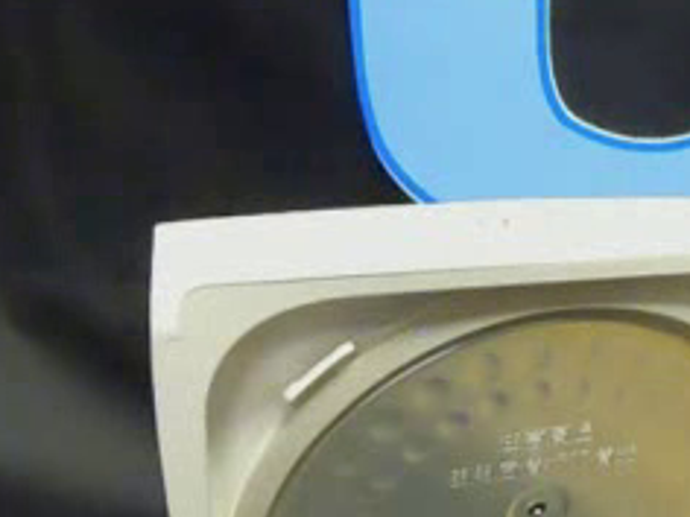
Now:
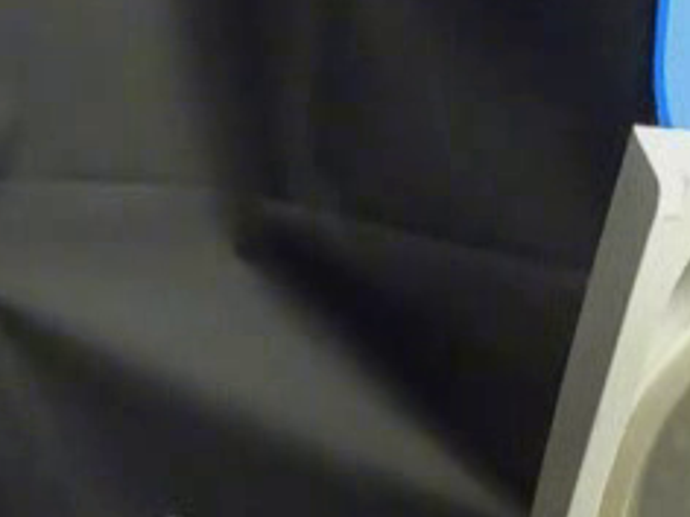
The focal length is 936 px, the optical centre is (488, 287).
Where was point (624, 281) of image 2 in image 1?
[161, 407]
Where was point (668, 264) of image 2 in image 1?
[186, 389]
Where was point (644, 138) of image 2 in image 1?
[164, 245]
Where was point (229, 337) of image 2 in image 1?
[20, 411]
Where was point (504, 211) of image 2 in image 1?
hidden
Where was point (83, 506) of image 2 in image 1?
out of view
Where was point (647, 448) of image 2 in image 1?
out of view
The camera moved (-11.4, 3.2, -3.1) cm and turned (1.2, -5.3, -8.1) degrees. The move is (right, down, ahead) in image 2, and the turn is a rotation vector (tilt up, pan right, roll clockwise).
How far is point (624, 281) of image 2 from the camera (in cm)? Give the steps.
In image 1: (161, 407)
Lens distortion: too large to triangulate
Estimated depth ~ 28.6 cm
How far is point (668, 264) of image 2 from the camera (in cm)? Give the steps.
In image 1: (186, 389)
Lens distortion: too large to triangulate
Estimated depth ~ 27.8 cm
